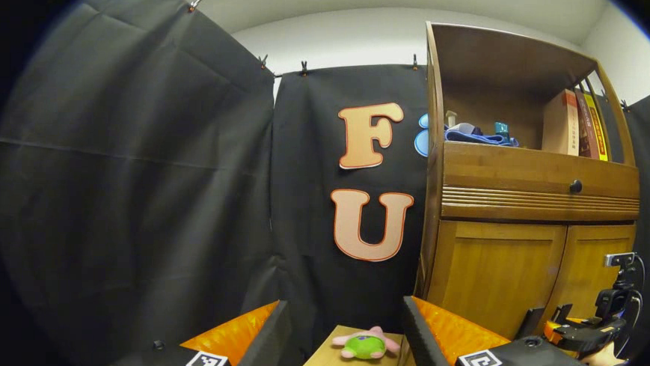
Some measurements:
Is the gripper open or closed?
The gripper is open.
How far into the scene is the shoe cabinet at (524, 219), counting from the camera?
~32.1 centimetres
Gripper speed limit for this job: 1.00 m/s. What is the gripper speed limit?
The gripper speed limit is 1.00 m/s.
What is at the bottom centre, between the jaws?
It is a pink and green soft-looking toy.
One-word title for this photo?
Workspace
